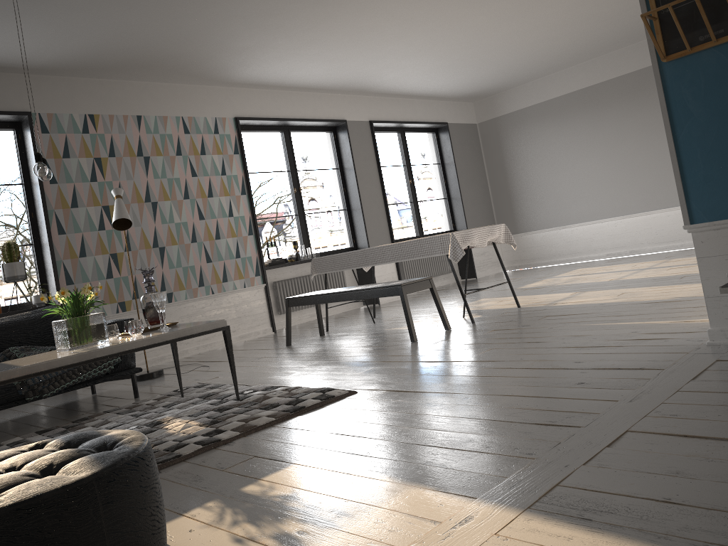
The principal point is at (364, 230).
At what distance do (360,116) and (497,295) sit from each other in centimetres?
342

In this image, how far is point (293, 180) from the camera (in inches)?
326

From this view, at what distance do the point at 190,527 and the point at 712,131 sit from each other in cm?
280

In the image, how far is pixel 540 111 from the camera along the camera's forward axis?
33.3 feet

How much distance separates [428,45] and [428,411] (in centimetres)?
547

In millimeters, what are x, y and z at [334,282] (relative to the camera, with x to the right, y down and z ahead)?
(-398, 709, 8477)

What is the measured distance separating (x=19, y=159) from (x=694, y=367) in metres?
5.91

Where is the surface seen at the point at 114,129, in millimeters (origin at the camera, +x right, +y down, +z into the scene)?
(-2585, -1037, 6507)

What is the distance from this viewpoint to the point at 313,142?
49643 millimetres

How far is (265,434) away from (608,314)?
2723 mm

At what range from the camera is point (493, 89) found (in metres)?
10.3

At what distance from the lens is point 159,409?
3.93 metres

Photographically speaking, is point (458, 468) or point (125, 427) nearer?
point (458, 468)

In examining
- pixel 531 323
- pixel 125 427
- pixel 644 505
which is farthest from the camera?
pixel 531 323

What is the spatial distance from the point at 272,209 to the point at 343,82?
1505 inches

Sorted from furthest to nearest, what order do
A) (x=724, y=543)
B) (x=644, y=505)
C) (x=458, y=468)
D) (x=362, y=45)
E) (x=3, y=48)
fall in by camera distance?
(x=362, y=45), (x=3, y=48), (x=458, y=468), (x=644, y=505), (x=724, y=543)

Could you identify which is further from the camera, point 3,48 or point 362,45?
point 362,45

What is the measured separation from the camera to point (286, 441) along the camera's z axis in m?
2.73

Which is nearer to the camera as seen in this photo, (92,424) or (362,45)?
(92,424)

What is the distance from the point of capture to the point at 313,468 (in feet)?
7.61

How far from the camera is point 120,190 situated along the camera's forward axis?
5564 mm

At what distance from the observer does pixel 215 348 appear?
6892 millimetres

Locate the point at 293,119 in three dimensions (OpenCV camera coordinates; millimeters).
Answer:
(-906, -1426, 8138)
